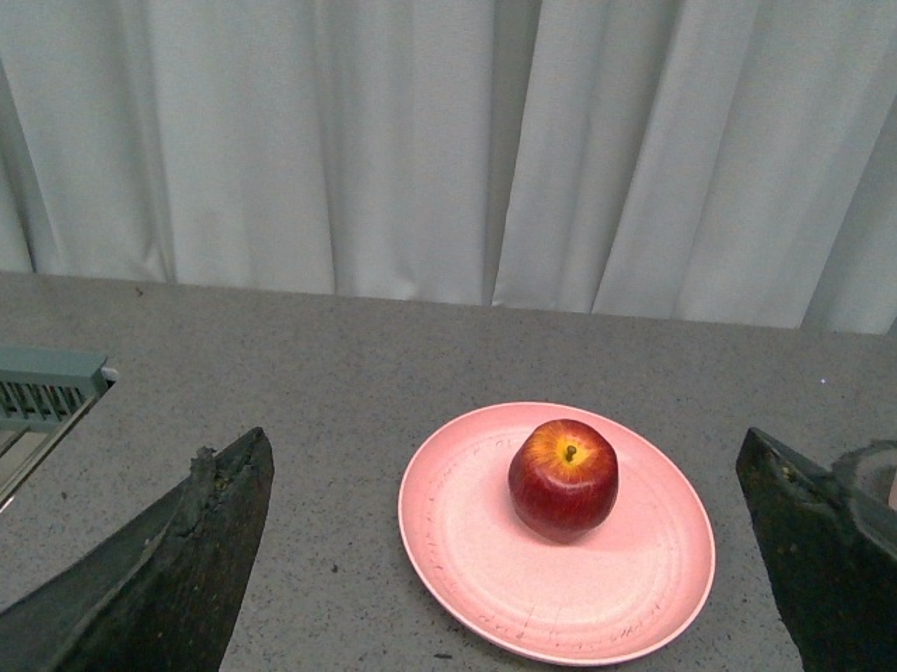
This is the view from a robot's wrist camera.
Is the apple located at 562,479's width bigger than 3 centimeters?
Yes.
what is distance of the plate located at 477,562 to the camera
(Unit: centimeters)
39.5 centimeters.
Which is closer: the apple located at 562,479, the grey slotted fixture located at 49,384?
The apple.
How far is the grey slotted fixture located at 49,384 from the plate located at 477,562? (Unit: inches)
18.9 inches.
